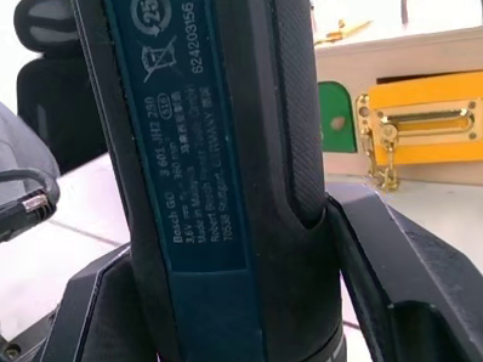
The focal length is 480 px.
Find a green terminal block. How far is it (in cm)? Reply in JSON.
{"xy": [339, 129], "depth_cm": 44.6}
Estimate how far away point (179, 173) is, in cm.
6.7
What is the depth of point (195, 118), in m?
0.063
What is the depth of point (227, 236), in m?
0.069
